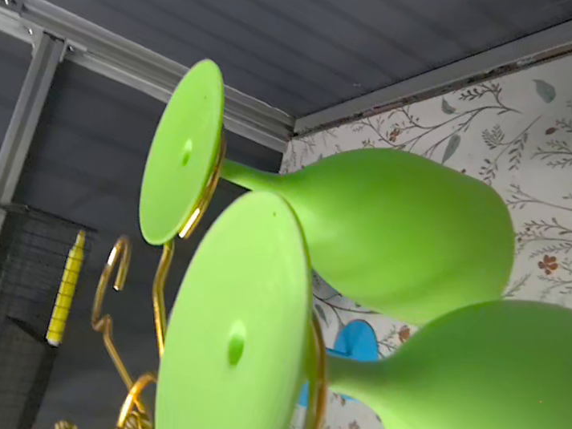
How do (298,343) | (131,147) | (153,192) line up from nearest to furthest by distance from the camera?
(298,343), (153,192), (131,147)

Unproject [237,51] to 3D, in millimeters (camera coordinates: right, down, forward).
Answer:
(-68, -204, 703)

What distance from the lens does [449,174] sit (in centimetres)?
26.0

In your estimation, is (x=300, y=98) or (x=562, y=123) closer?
(x=562, y=123)

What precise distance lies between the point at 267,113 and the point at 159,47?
0.20 m

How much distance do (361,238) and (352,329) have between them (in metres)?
0.36

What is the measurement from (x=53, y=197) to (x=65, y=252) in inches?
2.87

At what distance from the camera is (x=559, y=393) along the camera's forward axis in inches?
5.78

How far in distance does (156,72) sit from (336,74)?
270mm

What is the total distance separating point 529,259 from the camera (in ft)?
1.42

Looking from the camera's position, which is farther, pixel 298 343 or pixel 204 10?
pixel 204 10

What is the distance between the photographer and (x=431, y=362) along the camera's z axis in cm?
15.7

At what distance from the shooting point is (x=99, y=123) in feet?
2.49

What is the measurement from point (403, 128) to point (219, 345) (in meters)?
0.50

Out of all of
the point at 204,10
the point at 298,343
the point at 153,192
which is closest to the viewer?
the point at 298,343

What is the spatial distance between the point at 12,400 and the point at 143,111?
1.343ft

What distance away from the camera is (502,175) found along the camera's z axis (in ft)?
1.55

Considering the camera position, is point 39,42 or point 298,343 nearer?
point 298,343

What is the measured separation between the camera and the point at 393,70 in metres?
0.65

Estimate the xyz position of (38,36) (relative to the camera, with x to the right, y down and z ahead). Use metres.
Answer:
(-0.337, -0.227, 0.699)

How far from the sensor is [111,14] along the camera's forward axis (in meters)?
0.69

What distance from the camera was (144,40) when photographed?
73.4 centimetres

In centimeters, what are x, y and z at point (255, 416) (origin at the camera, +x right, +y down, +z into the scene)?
(-0.7, 4.0, 11.8)
